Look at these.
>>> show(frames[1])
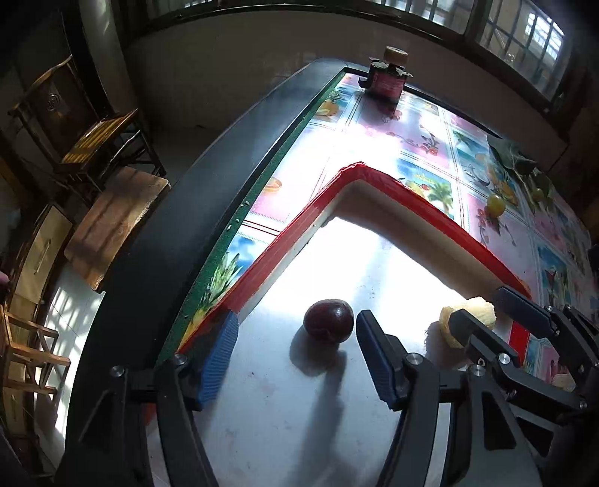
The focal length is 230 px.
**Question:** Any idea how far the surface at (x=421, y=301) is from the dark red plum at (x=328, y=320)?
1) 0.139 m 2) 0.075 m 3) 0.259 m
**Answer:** 2)

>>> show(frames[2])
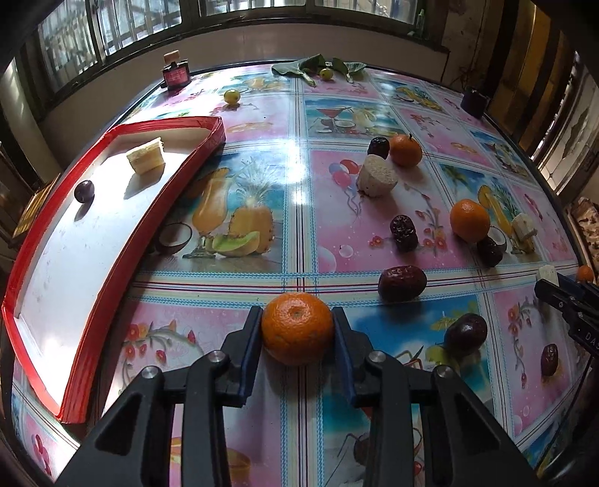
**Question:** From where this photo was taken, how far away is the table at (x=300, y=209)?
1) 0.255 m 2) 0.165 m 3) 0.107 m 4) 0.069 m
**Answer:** 2)

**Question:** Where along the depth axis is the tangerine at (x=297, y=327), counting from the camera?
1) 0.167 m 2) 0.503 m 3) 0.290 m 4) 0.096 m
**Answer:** 4)

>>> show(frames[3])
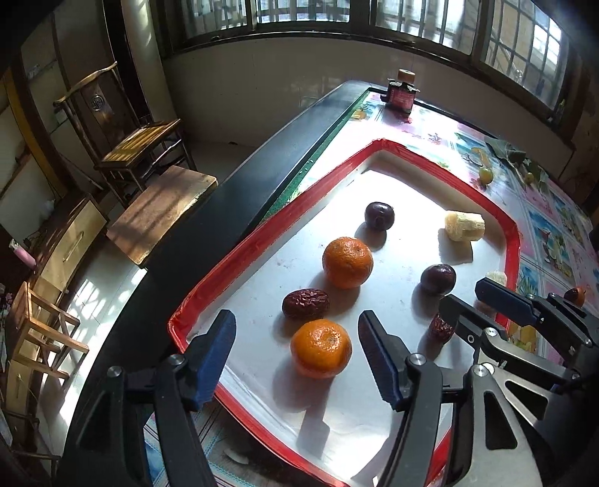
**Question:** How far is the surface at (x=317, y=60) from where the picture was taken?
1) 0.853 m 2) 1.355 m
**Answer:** 1)

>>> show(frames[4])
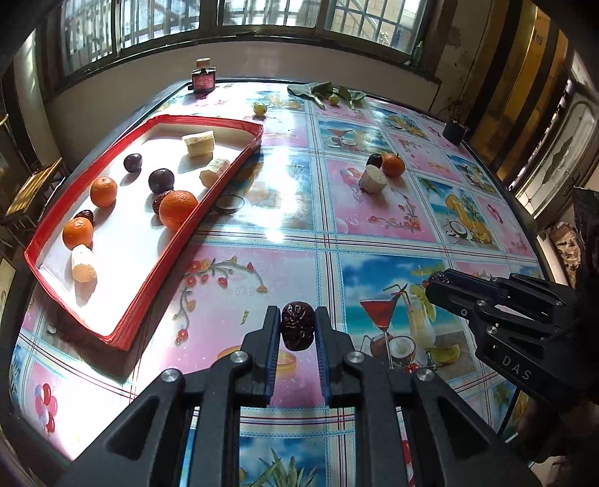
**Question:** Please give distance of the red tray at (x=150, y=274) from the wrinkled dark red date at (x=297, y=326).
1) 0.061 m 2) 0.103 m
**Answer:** 2)

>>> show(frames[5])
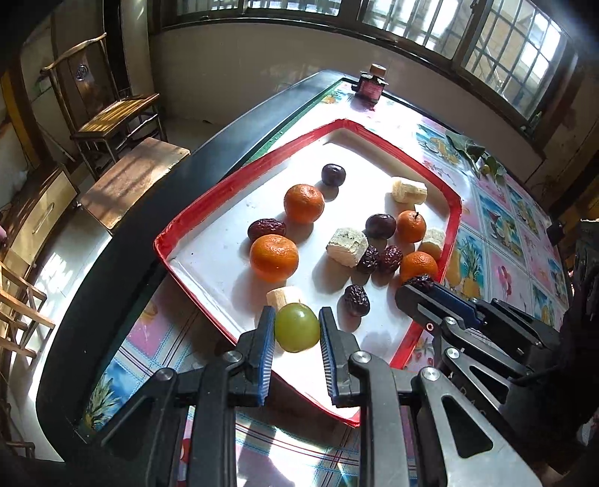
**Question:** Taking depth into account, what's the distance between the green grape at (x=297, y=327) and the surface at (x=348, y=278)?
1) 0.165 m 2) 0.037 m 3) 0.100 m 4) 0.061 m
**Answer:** 3)

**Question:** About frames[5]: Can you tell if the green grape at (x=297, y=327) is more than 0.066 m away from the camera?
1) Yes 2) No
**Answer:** 1)

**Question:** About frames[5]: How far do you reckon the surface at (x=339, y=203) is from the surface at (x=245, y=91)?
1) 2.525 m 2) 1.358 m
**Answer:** 2)

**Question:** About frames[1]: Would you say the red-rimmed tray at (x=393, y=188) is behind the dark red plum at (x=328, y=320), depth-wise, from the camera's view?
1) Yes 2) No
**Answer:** 1)

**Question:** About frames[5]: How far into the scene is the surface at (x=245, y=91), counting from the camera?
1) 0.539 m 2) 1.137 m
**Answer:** 2)

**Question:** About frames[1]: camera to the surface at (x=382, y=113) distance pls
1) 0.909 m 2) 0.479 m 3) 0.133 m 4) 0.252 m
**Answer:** 4)

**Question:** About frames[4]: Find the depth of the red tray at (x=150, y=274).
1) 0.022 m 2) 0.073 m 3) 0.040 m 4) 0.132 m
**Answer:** 4)

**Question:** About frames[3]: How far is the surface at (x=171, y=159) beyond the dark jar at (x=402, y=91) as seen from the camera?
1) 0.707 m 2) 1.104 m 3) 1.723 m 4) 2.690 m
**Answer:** 2)

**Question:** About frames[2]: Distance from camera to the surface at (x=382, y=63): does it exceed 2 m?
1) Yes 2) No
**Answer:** 2)

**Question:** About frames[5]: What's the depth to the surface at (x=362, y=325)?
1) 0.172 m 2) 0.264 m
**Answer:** 1)

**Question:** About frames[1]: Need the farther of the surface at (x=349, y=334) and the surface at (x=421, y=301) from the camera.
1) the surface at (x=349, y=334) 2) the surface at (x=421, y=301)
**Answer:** 2)

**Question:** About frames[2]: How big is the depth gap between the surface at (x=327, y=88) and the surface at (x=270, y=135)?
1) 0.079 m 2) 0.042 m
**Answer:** 1)

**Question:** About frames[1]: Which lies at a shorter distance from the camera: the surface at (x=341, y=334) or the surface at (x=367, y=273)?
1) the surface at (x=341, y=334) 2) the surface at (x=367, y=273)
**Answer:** 1)

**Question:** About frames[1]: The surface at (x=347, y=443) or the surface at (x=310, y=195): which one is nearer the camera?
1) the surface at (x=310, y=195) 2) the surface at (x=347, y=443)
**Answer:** 2)

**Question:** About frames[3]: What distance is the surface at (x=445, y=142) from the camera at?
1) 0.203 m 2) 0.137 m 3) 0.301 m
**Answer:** 3)

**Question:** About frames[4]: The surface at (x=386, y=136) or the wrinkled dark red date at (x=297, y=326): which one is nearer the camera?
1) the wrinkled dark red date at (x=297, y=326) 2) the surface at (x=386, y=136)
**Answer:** 1)

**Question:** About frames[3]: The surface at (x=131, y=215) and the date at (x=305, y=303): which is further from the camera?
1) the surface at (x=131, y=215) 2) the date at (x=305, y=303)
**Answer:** 1)

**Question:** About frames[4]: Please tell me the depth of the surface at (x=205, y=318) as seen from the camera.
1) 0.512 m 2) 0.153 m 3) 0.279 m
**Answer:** 2)

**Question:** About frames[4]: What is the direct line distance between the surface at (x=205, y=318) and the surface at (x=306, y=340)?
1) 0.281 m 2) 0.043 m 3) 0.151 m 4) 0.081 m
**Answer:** 4)

